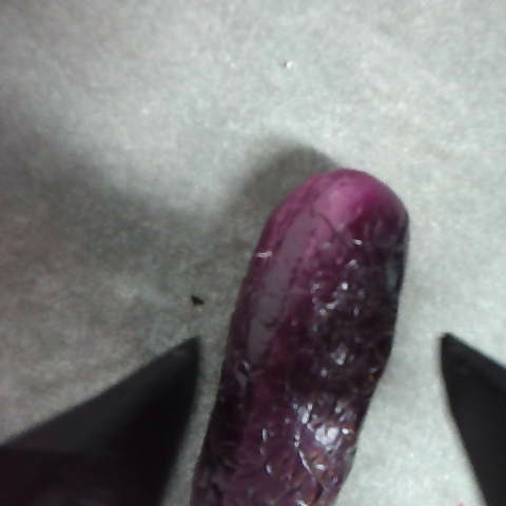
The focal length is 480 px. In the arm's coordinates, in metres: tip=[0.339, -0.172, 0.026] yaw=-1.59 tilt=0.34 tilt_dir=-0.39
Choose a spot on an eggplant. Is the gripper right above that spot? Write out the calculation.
Eggplant: at (312, 336)
Where the gripper would land: (319, 350)
Gap right in the image ≈ -0.004 m
Gap up in the image ≈ 0.009 m
Image right, in the arm's axes = (cos(yaw), sin(yaw)) = (cos(-1.59), sin(-1.59)) = (-0.019, -1.000)
Image up, in the arm's axes = (-sin(yaw), cos(yaw)) = (1.000, -0.019)
Move = gap right · image right + gap up · image up = -0.004 · (-0.019, -1.000) + 0.009 · (1.000, -0.019) = (0.009, 0.004) m
New position = tip + move = (0.339, -0.172) + (0.009, 0.004) = (0.348, -0.168) m
Length of the move = √(0.009² + 0.004²) = 0.010 m
Lined up (within 0.02 m)? 0.010 < 0.02, so yes
